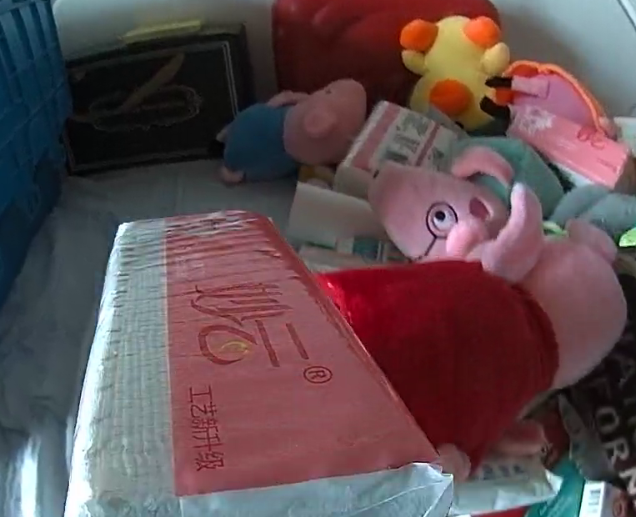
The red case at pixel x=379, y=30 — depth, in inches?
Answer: Looks like 23.9in.
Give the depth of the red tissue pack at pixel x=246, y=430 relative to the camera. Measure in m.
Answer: 0.064m, roughly.
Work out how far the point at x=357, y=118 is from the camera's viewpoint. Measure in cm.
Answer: I'd estimate 57.5cm.
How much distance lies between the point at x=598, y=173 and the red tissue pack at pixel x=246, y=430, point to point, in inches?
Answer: About 16.9in, straight-line.
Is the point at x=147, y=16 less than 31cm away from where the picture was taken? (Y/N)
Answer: N.
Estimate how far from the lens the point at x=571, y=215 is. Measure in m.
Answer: That's 0.380m.
